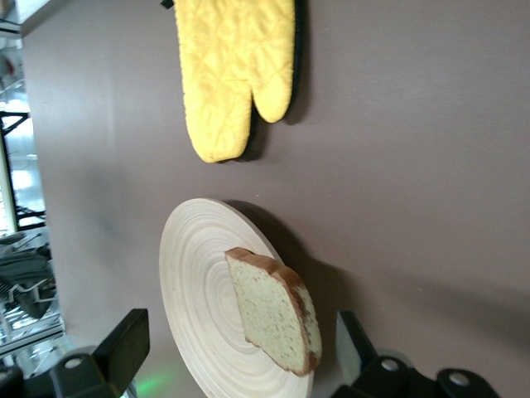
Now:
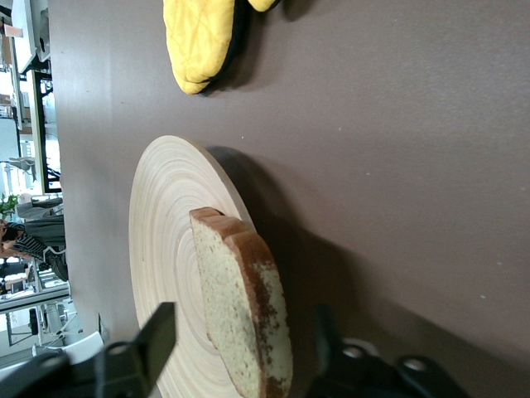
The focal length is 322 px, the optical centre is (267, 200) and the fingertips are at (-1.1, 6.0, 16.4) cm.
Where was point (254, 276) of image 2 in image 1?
[295, 294]
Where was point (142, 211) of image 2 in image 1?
[172, 251]
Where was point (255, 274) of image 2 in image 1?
[296, 293]
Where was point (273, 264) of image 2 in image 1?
[303, 286]
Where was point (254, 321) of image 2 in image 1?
[299, 320]
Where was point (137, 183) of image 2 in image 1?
[168, 230]
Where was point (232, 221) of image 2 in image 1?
[269, 260]
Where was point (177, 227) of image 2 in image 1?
[205, 261]
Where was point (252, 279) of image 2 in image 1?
[294, 296]
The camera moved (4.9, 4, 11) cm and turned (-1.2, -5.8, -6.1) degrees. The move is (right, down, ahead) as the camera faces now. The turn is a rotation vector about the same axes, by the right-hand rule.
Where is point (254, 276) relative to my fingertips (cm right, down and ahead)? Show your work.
Match in image 1: (295, 294)
Lens distortion: small
Corrected for the turn = (295, 294) rotated by (1.2, 5.8, 6.1) degrees = (318, 292)
Shift in x = 318 − 254 = 64 px
Pixels from centre = 318 − 267 = 51 px
Depth = (focal length × move right − pixels from centre × move ahead) ÷ shift = (322 × 4.9 − 51 × 11) ÷ 64 = (1577.8 − 561) ÷ 64 = 1016.8 ÷ 64 = 15.9 cm
Right of the camera = (x − centre x) × depth ÷ focal length = (254 − 267) × 15.9 ÷ 322 = -0.6 cm
Down from the camera = (y − centre y) × depth ÷ focal length = (276 − 200) × 15.9 ÷ 322 = 3.8 cm
From the fingertips = (right, down, depth) − fingertips = (-0.6, 3.8, 15.9) − (-1.1, 6.0, 16.4) = (0.5, -2.2, -0.5) cm
Would closing now pinch that exact spot? no
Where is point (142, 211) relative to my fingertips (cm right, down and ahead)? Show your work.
Match in image 1: (172, 251)
Lens distortion: small
Corrected for the turn = (172, 251) rotated by (1.2, 5.8, 6.1) degrees = (202, 235)
Shift in x = 202 − 142 = 60 px
Pixels from centre = 202 − 267 = -65 px
Depth = (focal length × move right − pixels from centre × move ahead) ÷ shift = (322 × 4.9 − (-65) × 11) ÷ 60 = (1577.8 − (-715)) ÷ 60 = 2292.8 ÷ 60 = 38.2 cm
Right of the camera = (x − centre x) × depth ÷ focal length = (142 − 267) × 38.2 ÷ 322 = -14.8 cm
Down from the camera = (y − centre y) × depth ÷ focal length = (211 − 200) × 38.2 ÷ 322 = 1.3 cm
From the fingertips = (right, down, depth) − fingertips = (-14.8, 1.3, 38.2) − (-1.1, 6.0, 16.4) = (-13.7, -4.7, 21.8) cm
Would closing now pinch that exact spot? no
